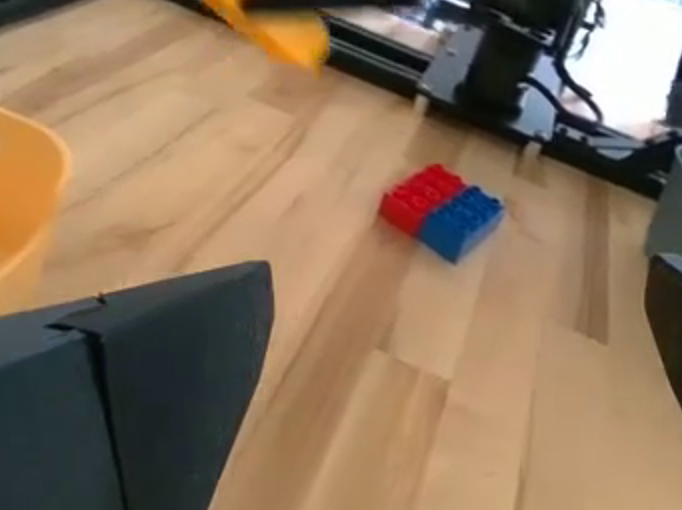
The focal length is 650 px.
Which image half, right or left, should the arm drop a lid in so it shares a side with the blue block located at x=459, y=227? right
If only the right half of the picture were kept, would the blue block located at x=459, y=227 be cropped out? no
